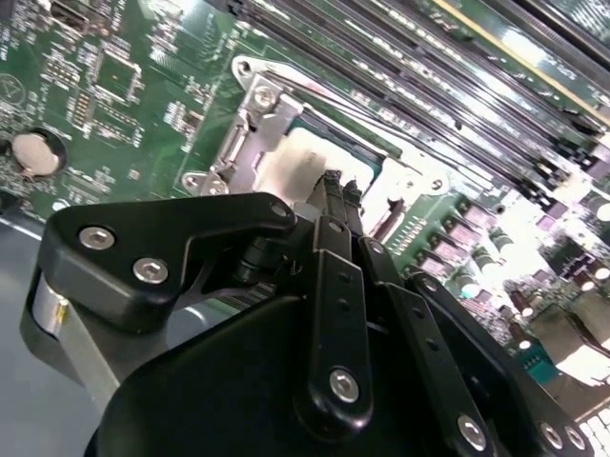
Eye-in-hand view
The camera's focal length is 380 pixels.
### Could you figure out which of the point at [342, 371] and the point at [562, 307] is farther away?
The point at [562, 307].

### How far away from the viewer does the silvery cpu cover at [250, 133] sit? Measure in meters.
Roughly 0.155m.

### Who's farther from the camera here, the point at [280, 83] or the point at [537, 404]?
The point at [280, 83].

### From the camera, how far is the point at [542, 72]? Measure in meters.
Roughly 0.139m.

### Judge whether the point at [183, 21] lies more than 0.074m away from the camera. (Y/N)
Y.

### Distance of the point at [231, 224] from the lens? Measure in meters.
Roughly 0.096m.

